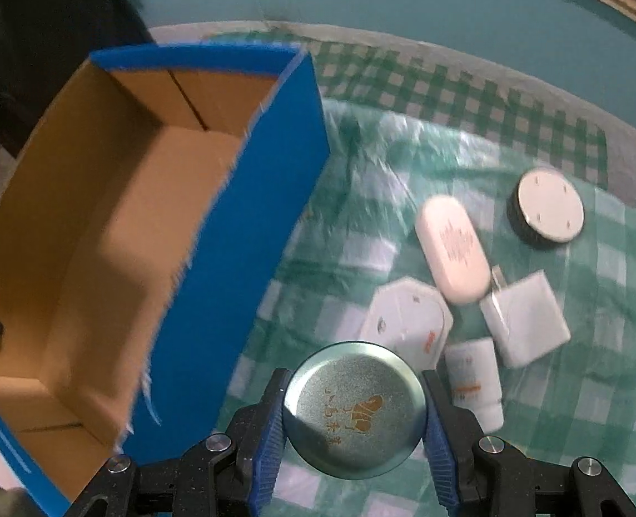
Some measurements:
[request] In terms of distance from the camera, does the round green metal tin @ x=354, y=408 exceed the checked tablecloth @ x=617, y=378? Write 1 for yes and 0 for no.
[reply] 0
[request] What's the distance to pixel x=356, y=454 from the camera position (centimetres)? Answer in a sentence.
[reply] Seen from the camera, pixel x=356, y=454 lies at a depth of 8.5 cm.
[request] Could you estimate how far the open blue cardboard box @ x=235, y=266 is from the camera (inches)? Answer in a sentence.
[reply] The open blue cardboard box @ x=235, y=266 has a depth from the camera of 7.0 in.
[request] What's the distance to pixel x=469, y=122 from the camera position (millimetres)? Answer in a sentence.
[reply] The z-distance from the camera to pixel x=469, y=122 is 645 mm.
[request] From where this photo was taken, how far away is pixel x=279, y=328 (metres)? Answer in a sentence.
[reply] Pixel x=279, y=328 lies at roughly 0.233 m from the camera.
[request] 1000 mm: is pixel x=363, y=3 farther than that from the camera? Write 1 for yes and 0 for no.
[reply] 0
